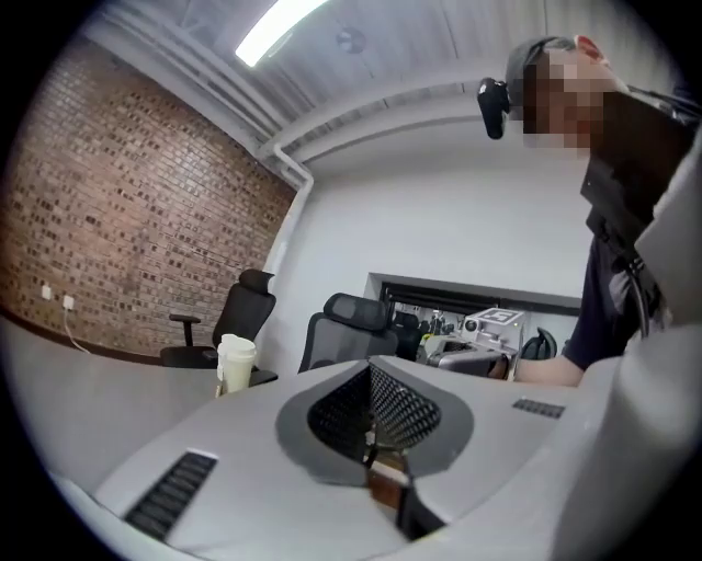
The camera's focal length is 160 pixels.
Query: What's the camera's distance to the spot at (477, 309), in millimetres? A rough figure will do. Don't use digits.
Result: one thousand eight millimetres
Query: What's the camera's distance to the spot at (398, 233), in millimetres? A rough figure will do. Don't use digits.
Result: one thousand two hundred sixteen millimetres
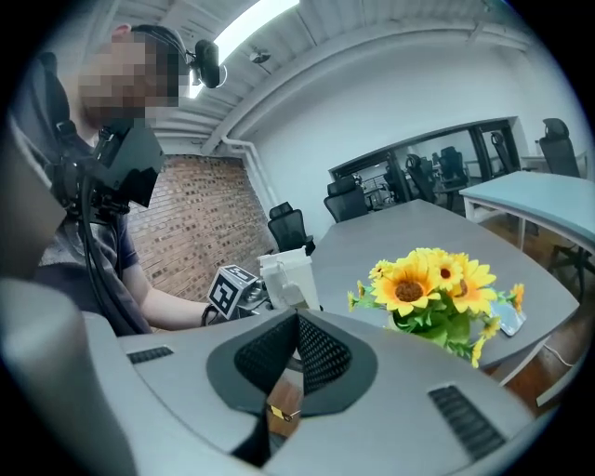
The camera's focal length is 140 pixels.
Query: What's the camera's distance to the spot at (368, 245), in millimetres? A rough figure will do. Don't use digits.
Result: five hundred eighty-three millimetres
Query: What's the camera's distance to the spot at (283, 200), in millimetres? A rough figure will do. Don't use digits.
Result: two thousand three hundred twenty-six millimetres
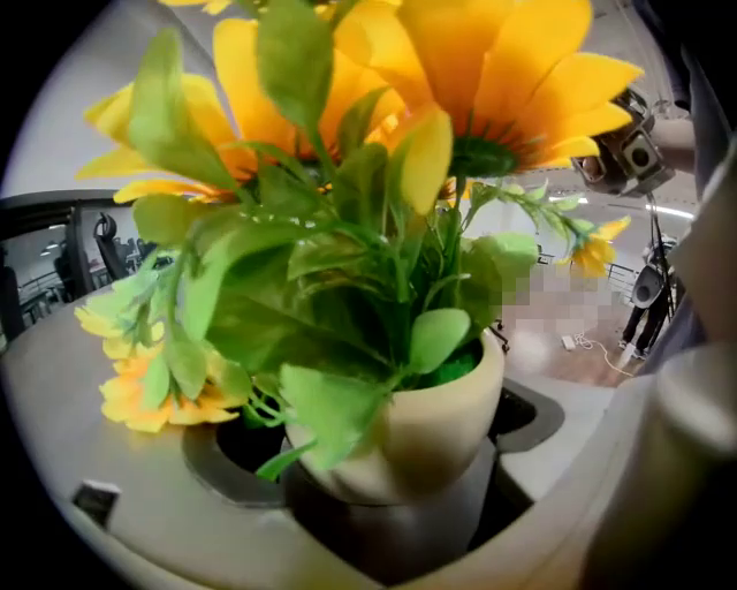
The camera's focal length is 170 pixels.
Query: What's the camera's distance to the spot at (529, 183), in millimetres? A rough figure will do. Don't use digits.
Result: three thousand three hundred forty-three millimetres
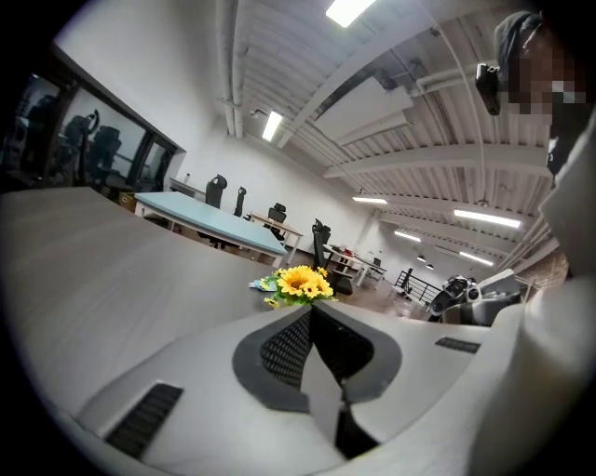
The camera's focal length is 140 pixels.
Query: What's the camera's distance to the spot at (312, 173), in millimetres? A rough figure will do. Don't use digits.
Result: four thousand two hundred twenty-five millimetres
